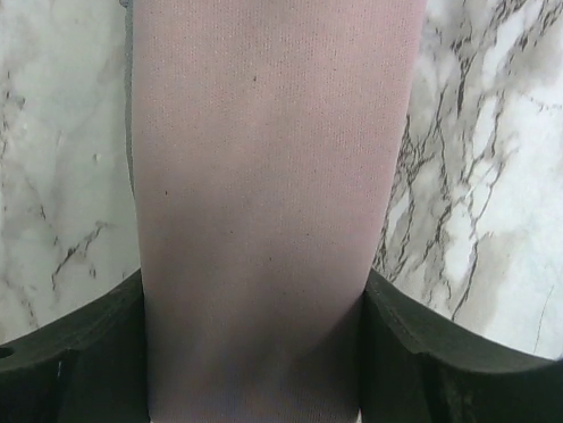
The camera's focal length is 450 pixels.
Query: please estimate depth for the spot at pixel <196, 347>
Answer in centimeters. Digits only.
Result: 11.1
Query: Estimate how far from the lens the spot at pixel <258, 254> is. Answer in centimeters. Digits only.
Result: 10.4
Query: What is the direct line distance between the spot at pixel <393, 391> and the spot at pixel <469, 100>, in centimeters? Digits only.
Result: 12.4
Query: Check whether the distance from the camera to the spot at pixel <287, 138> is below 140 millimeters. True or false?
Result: True.
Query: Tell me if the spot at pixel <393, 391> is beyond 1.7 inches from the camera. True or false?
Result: True.
